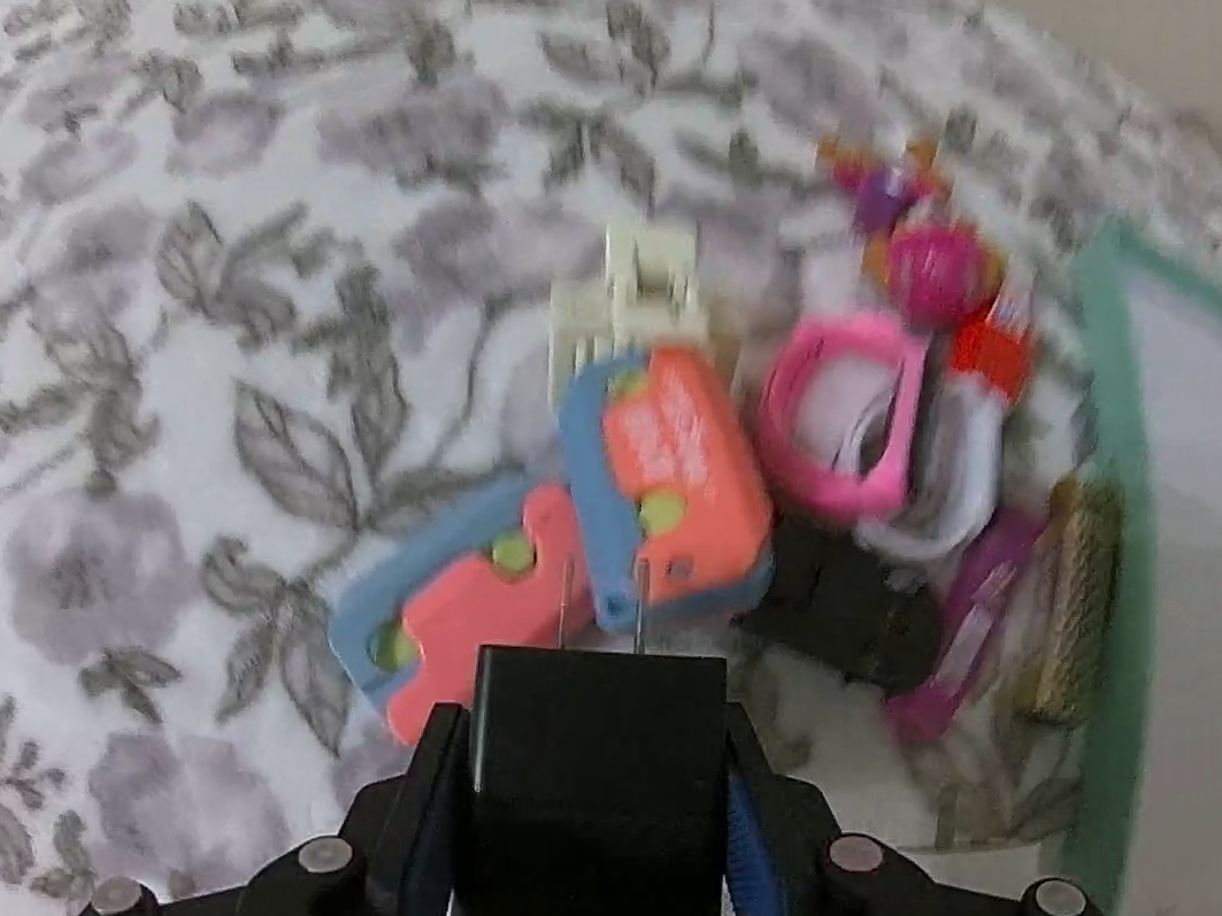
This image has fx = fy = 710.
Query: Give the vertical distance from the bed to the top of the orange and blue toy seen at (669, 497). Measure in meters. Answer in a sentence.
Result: Its top is 0.046 metres up.
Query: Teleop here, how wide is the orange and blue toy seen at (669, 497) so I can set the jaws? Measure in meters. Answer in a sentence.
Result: It's about 0.042 metres across.
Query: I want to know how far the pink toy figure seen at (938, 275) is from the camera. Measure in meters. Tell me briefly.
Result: Depth: 0.184 metres.
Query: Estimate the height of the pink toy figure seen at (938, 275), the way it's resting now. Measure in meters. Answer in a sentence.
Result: It stands 0.035 metres high.
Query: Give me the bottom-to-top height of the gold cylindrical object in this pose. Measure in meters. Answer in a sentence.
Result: It's 0.016 metres tall.
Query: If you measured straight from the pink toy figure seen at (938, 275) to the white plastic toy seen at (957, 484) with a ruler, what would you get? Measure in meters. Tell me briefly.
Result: About 0.064 metres, straight-line.
